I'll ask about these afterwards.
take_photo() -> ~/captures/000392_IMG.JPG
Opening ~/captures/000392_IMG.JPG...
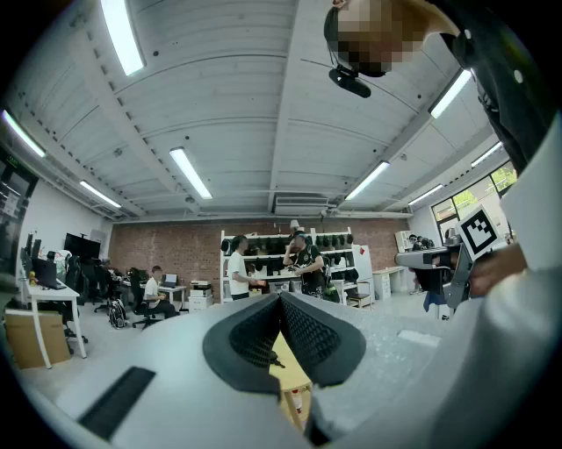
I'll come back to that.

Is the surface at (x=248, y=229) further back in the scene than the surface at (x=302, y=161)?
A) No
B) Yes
B)

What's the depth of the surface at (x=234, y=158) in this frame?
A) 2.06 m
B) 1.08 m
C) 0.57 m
A)

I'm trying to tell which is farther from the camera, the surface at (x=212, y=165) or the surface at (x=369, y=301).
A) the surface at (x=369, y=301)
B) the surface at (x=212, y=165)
A)

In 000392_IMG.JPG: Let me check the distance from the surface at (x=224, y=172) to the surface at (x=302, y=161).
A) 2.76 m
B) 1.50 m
B)

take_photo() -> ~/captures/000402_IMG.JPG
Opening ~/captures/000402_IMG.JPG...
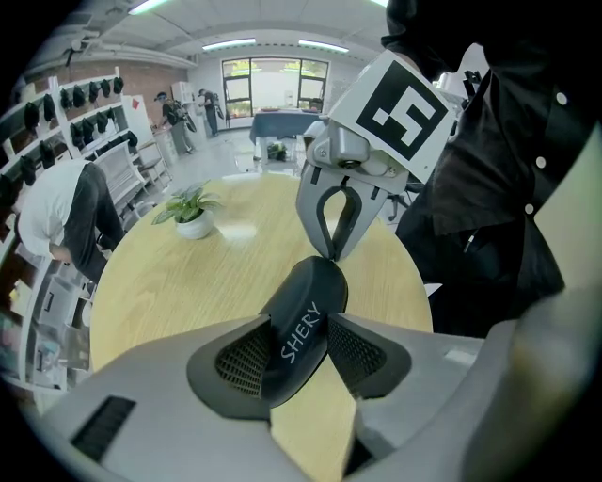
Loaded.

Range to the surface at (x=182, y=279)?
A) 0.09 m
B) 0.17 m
B)

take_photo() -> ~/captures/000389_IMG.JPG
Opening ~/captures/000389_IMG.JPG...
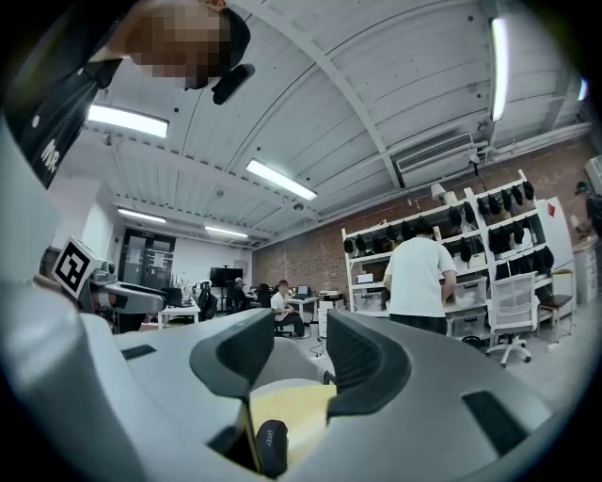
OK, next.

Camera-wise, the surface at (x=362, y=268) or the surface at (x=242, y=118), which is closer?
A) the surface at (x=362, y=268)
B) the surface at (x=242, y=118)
B)

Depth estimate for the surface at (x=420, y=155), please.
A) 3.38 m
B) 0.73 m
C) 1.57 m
C)

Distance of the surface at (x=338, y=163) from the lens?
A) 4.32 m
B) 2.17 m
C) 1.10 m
B)

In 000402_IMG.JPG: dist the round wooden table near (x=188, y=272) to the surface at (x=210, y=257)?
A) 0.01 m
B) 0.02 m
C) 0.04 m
C)

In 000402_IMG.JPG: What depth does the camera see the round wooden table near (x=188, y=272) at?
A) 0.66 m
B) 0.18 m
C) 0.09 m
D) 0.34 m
B)

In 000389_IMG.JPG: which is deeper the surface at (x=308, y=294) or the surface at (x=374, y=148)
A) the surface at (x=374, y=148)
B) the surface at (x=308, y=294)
B)

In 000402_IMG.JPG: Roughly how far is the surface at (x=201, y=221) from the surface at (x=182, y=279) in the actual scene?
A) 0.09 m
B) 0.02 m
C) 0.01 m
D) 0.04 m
A)

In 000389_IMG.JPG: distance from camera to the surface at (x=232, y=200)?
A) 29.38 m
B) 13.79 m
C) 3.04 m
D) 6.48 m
C)

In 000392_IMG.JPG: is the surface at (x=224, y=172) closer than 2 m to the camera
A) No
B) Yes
A)

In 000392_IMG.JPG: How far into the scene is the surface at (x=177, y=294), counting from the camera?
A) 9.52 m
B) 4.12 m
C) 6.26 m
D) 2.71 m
D)

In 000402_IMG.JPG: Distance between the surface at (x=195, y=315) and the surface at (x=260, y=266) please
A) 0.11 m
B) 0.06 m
A)

